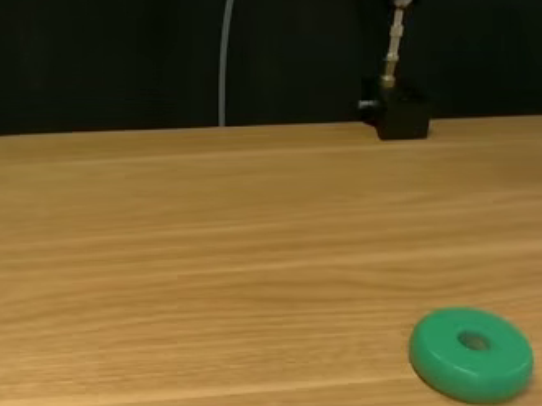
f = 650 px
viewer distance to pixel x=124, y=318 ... 35.1 centimetres
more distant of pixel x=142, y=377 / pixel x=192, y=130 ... Pixel x=192, y=130
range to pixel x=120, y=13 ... 65.2 centimetres
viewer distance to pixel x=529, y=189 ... 54.0 centimetres
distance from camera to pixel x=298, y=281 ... 39.8 centimetres
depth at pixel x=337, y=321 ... 36.6 centimetres
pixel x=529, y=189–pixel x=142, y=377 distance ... 36.4 centimetres
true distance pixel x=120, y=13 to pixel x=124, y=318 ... 40.0 centimetres
